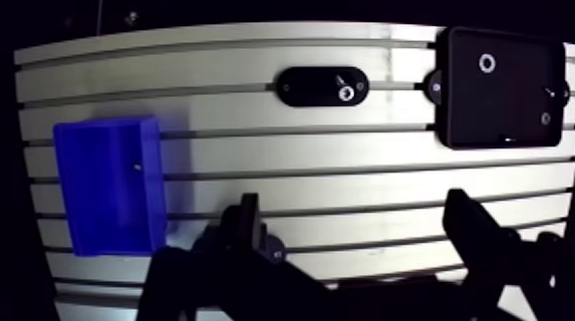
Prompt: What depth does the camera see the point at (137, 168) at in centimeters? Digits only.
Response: 42.9

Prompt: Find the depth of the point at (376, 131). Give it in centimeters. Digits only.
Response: 44.6

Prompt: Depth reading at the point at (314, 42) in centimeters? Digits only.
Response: 42.4

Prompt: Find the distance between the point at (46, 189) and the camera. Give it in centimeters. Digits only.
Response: 43.4

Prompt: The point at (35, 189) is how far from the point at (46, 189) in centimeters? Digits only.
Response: 1.9

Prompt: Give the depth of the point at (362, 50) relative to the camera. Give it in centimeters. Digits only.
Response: 42.3

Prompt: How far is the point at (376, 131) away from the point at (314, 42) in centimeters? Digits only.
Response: 12.7

